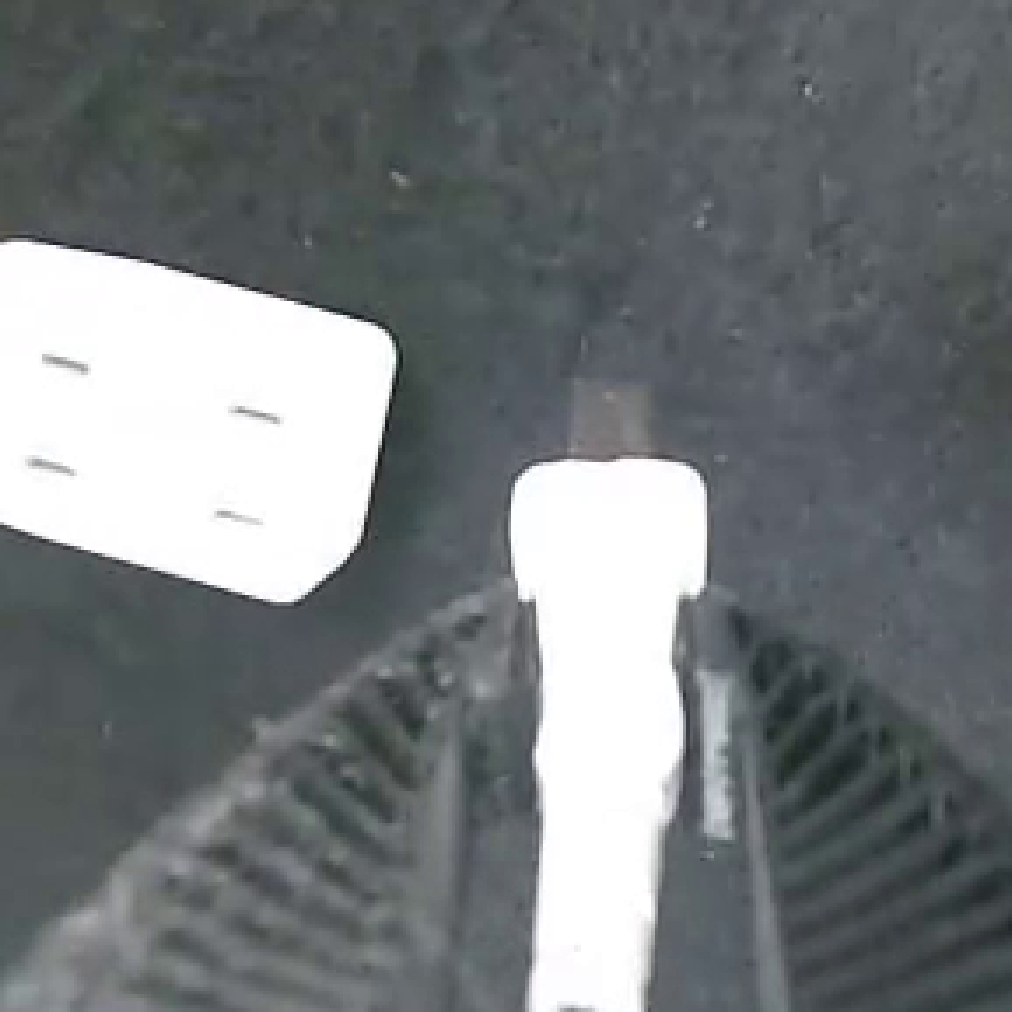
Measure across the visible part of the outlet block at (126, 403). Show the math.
Actual size ≈ 3.4 cm
Endpoints: (87, 549), (162, 272)
Size in pixels = √((162 − 87)² + (549 − 272)²) = 287 px
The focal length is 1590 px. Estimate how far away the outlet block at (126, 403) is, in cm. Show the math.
Depth = focal length × actual size ÷ size in pixels = 1590 × 3.4 ÷ 287 = 18.8 cm
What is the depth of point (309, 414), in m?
0.18
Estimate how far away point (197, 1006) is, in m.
0.08
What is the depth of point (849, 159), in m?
0.18
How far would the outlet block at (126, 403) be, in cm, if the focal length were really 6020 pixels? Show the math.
Depth = focal length × actual size ÷ size in pixels = 6020 × 3.4 ÷ 287 = 71.3 cm
